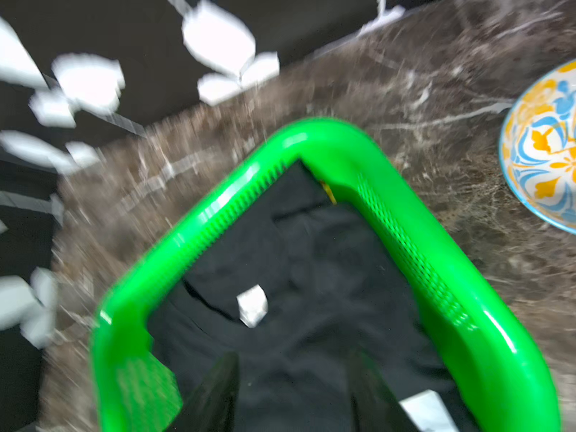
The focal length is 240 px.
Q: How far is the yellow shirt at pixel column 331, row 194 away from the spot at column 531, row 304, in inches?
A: Somewhere around 7.5 inches.
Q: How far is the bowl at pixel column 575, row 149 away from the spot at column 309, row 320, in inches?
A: Somewhere around 10.3 inches.
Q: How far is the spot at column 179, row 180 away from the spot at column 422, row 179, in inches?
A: Somewhere around 14.3 inches.
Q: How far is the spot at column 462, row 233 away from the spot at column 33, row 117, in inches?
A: Somewhere around 25.4 inches.
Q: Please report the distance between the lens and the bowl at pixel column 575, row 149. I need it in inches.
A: 7.8 inches, roughly.
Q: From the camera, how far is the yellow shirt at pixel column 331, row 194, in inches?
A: Depth: 9.8 inches.
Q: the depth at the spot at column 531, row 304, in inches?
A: 7.9 inches from the camera.
